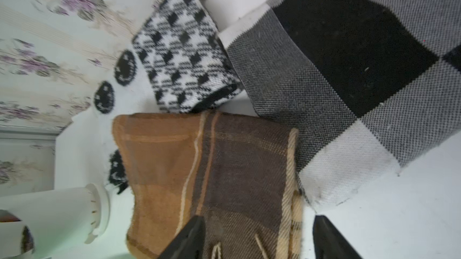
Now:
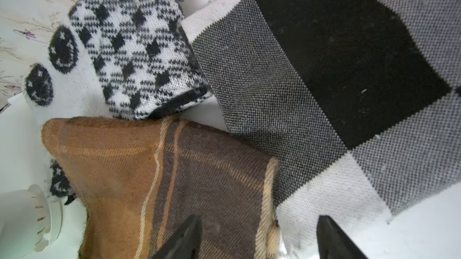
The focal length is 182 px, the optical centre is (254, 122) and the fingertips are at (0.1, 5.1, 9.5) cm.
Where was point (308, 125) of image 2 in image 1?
[322, 103]
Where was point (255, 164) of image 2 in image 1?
[280, 133]
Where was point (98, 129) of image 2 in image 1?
[154, 119]
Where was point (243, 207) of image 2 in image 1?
[270, 175]
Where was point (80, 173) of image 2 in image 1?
[135, 159]
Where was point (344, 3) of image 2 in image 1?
[345, 6]
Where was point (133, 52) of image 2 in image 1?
[180, 63]
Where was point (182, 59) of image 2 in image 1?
[218, 63]
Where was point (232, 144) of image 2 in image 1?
[259, 121]
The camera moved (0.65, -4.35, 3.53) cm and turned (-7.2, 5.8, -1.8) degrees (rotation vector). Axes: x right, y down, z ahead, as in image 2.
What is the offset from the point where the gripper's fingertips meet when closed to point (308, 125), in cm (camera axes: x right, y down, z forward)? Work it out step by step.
In image 1: (322, 103)
Lens distortion: small
With the camera's turn undone = (322, 103) rotated by (7.2, -5.8, 1.8) degrees = (304, 82)
Parallax in y = 82 − 125 = -43 px
Pixels from centre = 82 − 122 = -40 px
Depth = (focal length × move down − pixels from centre × move ahead) / parallax = (182 × (-4.35) − (-40) × 3.53) / (-43) = (-791.7 − (-141.2)) / (-43) = -650.5 / (-43) = 15.1 cm
Right of the camera = (x − centre x) × depth / focal length = (308 − 254) × 15.1 / 182 = 4.5 cm
Down from the camera = (y − centre y) × depth / focal length = (125 − 122) × 15.1 / 182 = 0.2 cm
From the fingertips = (right, down, depth) − fingertips = (4.5, 0.2, 15.1) − (0.1, 5.1, 9.5) = (4.4, -4.9, 5.6) cm
Between the fingers? no
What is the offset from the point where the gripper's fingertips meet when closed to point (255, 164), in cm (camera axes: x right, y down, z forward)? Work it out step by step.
In image 1: (280, 133)
Lens distortion: small
With the camera's turn undone = (280, 133) rotated by (7.2, -5.8, 1.8) degrees = (261, 111)
Parallax in y = 111 − 164 = -53 px
Pixels from centre = 111 − 122 = -11 px
Depth = (focal length × move down − pixels from centre × move ahead) / parallax = (182 × (-4.35) − (-11) × 3.53) / (-53) = (-791.7 − (-38.83)) / (-53) = -752.87 / (-53) = 14.2 cm
Right of the camera ≈ 0.1 cm
Down from the camera ≈ 3.0 cm
From the fingertips = (right, down, depth) − fingertips = (0.1, 3.0, 14.2) − (0.1, 5.1, 9.5) = (0.0, -2.1, 4.7) cm
Between the fingers? no
